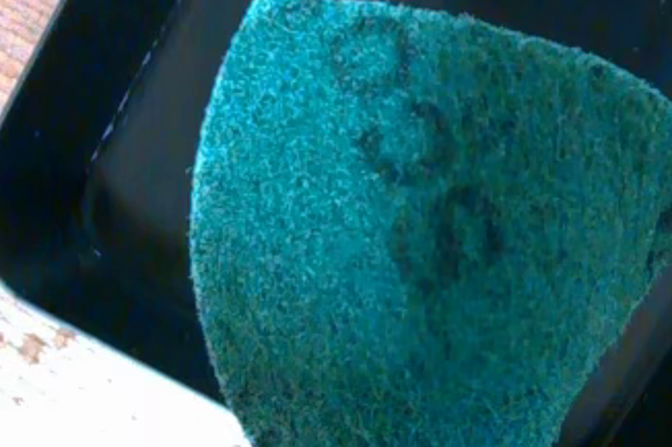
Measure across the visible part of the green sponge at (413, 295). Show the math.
True size ≈ 4.7 cm
Edges: (196, 166), (576, 391)
Size in the image = sqrt((576 - 196)^2 + (391 - 166)^2) = 442 px
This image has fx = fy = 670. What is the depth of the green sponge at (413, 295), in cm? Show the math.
Depth = focal length * true size / size in the image = 670 * 4.7 / 442 = 7.1 cm
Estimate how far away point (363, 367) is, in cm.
6.5
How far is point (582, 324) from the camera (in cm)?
6.9
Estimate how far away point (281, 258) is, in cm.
6.7
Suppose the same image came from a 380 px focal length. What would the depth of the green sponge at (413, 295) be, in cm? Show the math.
Depth = focal length * true size / size in the image = 380 * 4.7 / 442 = 4.0 cm
